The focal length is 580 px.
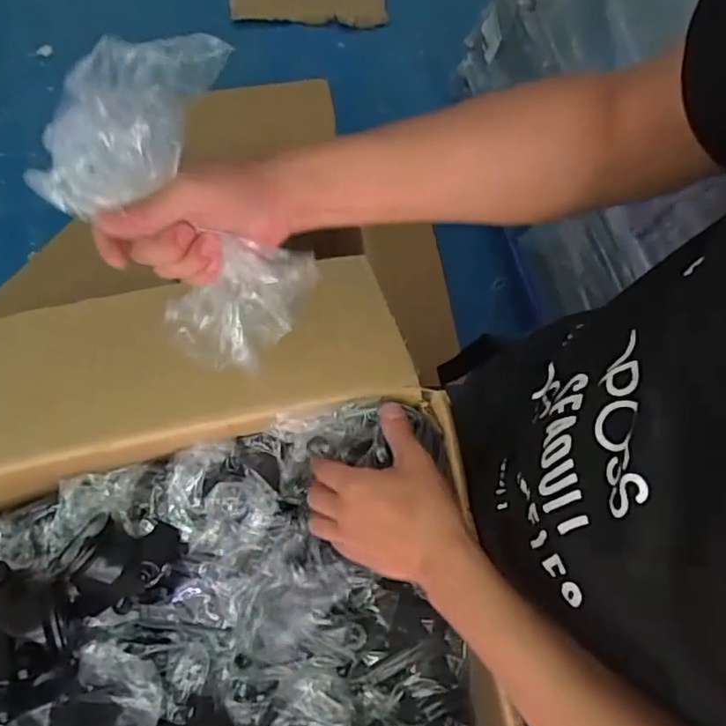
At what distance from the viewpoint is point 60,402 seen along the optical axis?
422 millimetres

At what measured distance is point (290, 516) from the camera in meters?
0.473

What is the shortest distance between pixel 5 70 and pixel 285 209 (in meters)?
1.397

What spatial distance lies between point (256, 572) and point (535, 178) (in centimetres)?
34.6

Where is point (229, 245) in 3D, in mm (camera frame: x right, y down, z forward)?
(-83, -72, 358)

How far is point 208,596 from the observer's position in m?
0.446

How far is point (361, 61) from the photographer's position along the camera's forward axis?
161.1cm

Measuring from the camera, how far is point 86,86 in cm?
27.8

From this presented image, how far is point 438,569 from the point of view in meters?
0.364

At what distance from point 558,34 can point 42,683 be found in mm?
1172

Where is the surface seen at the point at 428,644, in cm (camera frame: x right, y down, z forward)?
(5.8, 25.0, 50.8)

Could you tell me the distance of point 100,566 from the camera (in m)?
0.426

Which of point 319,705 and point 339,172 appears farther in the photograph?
point 319,705

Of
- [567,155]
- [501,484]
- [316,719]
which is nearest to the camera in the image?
[567,155]

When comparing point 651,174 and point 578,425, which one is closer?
point 578,425

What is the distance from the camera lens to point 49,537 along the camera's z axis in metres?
0.471

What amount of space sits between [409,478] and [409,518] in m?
0.035

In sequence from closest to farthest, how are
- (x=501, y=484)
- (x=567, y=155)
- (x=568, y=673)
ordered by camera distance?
(x=568, y=673)
(x=567, y=155)
(x=501, y=484)

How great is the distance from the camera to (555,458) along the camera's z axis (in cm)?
33.0

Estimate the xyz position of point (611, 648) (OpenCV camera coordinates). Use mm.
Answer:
(132, 153, 314)

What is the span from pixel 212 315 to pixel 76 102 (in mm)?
155

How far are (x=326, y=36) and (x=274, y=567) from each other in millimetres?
1510

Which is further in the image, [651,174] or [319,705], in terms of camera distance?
[319,705]
